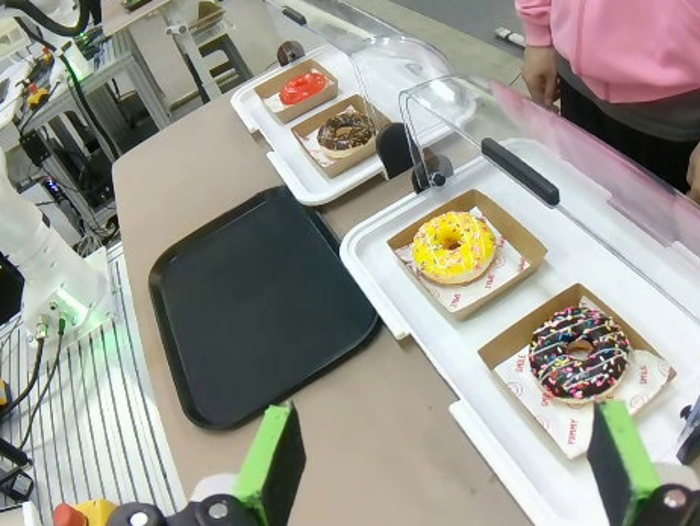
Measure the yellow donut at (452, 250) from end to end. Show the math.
Physical size: about 9.2 cm
Edge pixels: (412, 248), (494, 248)
Apparent size = 494 - 412 = 82 px
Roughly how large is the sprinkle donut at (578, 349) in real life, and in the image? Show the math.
Physical size: about 9.0 cm
Edge pixels: (544, 390), (613, 321)
Apparent size = sqrt((613 - 544)^2 + (390 - 321)^2) = 98 px
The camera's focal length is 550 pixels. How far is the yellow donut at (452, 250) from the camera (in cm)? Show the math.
Distance = focal length * physical size / apparent size = 550 * 9.2 / 82 = 61.7 cm
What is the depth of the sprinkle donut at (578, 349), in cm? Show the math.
Distance = focal length * physical size / apparent size = 550 * 9.0 / 98 = 50.5 cm
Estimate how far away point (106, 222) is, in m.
2.31
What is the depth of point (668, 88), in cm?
60.0
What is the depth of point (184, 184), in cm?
89.3
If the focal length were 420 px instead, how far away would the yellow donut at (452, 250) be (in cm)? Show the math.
Distance = focal length * physical size / apparent size = 420 * 9.2 / 82 = 47.1 cm
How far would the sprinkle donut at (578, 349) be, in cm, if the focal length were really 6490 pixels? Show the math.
Distance = focal length * physical size / apparent size = 6490 * 9.0 / 98 = 596.0 cm
